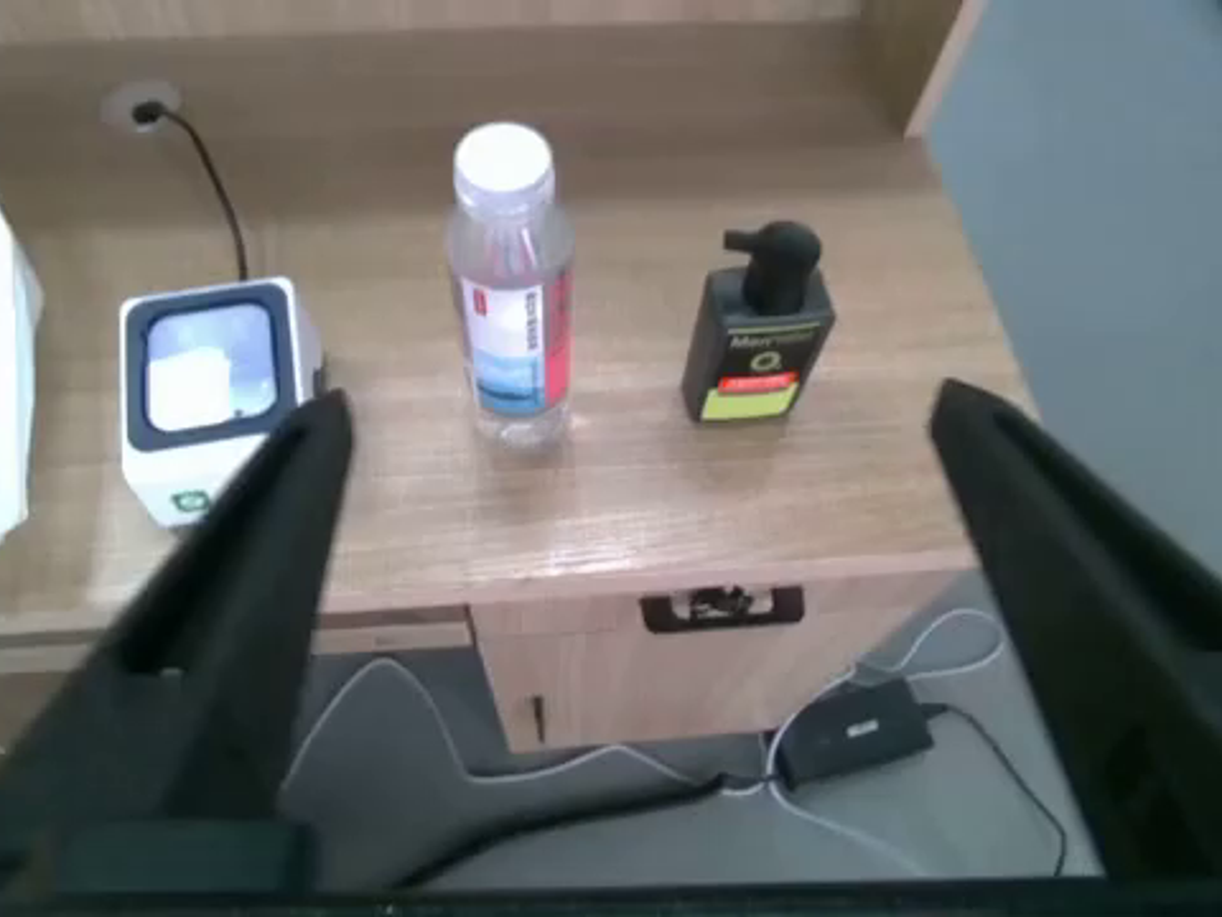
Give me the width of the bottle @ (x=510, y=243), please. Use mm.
About 48 mm, judging by the image.
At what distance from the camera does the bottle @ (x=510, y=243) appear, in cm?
About 32.2 cm.
